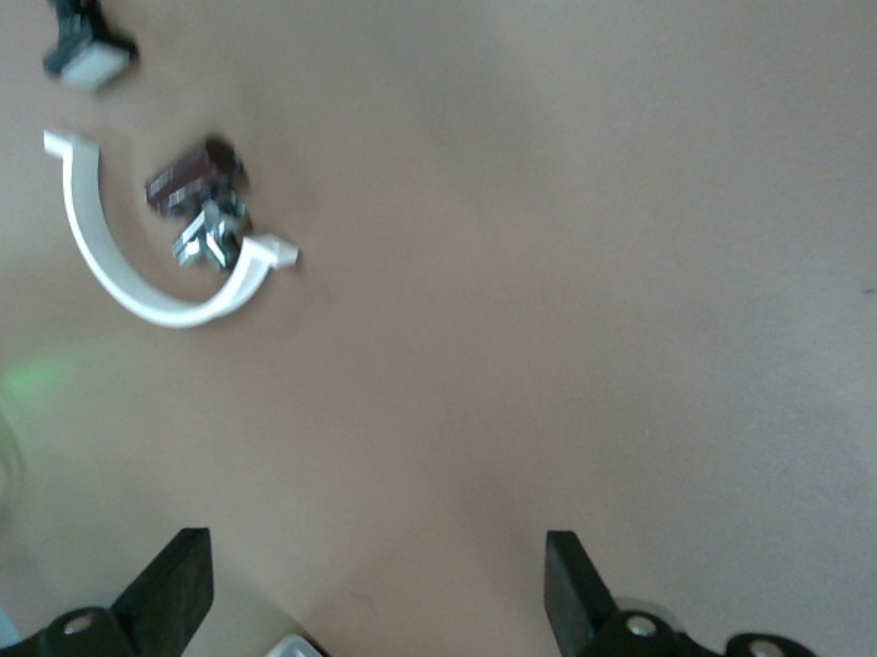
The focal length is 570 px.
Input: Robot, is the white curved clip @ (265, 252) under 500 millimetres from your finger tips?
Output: yes
